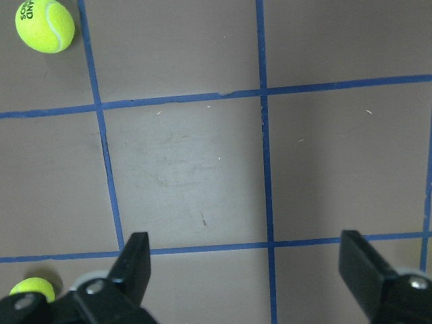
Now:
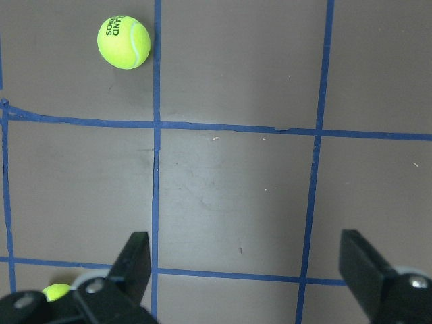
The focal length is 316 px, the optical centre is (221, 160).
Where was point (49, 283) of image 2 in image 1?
[23, 278]
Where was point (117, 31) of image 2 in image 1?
[30, 14]
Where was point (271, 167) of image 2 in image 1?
[220, 135]
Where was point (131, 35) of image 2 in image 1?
[47, 16]
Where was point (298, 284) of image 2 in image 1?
[266, 249]
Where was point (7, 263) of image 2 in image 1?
out of view
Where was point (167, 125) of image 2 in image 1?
[108, 105]
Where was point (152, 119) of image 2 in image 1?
[92, 102]
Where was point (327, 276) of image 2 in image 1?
[294, 237]
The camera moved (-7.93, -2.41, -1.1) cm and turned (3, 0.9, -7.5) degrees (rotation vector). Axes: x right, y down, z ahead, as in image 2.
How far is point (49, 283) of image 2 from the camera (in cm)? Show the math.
Match in image 1: (23, 278)
Lens distortion: small
Without the rotation = (23, 278) rotated by (-3, -0.9, 7.5) degrees = (-3, 270)
Parallax in x = -3 - 49 = -52 px
Pixels from centre = -3 - 221 = -224 px
Depth = (focal length * move right - pixels from centre * move ahead) / parallax = (316 * (-7.93) - (-224) * (-1.1)) / (-52) = (-2505.88 - 246.4) / (-52) = -2752.28 / (-52) = 52.9 cm
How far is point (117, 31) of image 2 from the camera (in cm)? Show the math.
Match in image 1: (30, 14)
Lens distortion: small
Without the rotation = (30, 14) rotated by (-3, -0.9, 7.5) degrees = (47, 9)
Parallax in x = 47 - 117 = -70 px
Pixels from centre = 47 - 221 = -174 px
Depth = (focal length * move right - pixels from centre * move ahead) / parallax = (316 * (-7.93) - (-174) * (-1.1)) / (-70) = (-2505.88 - 191.4) / (-70) = -2697.28 / (-70) = 38.5 cm
